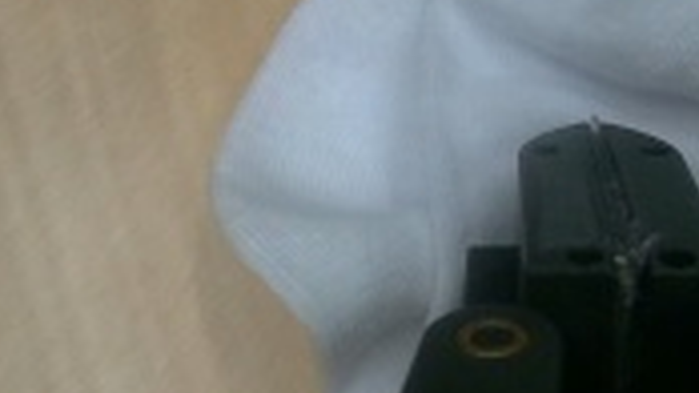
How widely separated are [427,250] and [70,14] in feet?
0.21

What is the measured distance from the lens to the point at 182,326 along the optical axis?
0.368ft

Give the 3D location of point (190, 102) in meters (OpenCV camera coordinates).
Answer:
(-0.020, -0.013, 0.121)

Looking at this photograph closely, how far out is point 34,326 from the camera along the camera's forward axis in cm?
11.4

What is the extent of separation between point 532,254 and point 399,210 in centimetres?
2.0

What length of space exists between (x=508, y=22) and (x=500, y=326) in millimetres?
41

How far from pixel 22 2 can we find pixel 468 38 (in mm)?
65

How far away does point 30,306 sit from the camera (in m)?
0.12

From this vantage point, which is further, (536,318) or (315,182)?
(315,182)

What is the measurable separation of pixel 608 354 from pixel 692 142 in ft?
0.10

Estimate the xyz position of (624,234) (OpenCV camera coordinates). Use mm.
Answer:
(26, 4, 79)

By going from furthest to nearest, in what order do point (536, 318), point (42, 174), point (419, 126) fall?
point (42, 174)
point (419, 126)
point (536, 318)

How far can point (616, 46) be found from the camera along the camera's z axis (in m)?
0.10

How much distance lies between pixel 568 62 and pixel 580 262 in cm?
3.1

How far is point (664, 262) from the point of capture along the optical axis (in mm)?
75

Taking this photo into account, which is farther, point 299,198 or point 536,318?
point 299,198

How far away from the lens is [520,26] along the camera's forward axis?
9.9 cm

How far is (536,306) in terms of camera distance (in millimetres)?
75

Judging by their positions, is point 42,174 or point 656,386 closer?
point 656,386

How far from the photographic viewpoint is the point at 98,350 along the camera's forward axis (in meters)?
0.11

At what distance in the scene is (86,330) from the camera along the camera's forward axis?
0.11 meters

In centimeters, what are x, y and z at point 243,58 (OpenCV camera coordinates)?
(-1.4, -1.9, 12.2)

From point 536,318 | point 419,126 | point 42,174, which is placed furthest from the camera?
point 42,174
